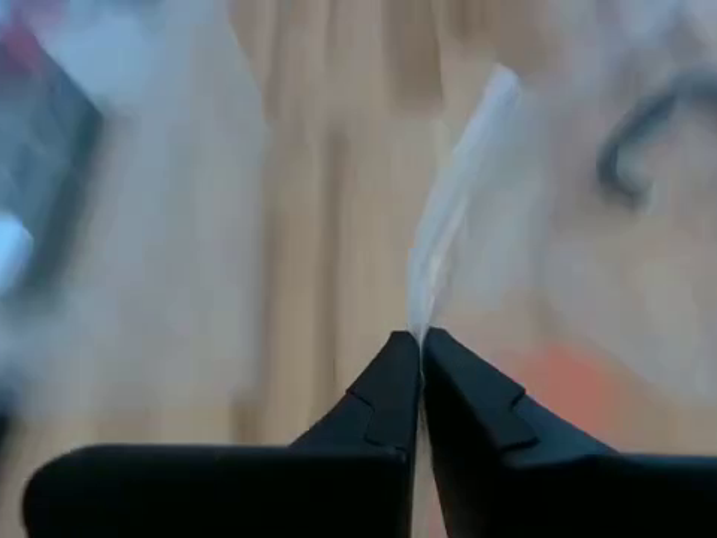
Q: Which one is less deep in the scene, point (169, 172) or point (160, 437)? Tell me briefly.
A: Point (160, 437), I think.
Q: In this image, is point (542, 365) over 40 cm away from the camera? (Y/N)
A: N
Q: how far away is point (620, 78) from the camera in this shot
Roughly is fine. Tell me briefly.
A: Roughly 29 cm from the viewpoint.
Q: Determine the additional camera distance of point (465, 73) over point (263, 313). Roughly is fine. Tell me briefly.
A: Approximately 4 cm.
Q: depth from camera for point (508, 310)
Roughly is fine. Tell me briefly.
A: Roughly 25 cm from the viewpoint.
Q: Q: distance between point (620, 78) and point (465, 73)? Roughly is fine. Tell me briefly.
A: Around 9 cm.
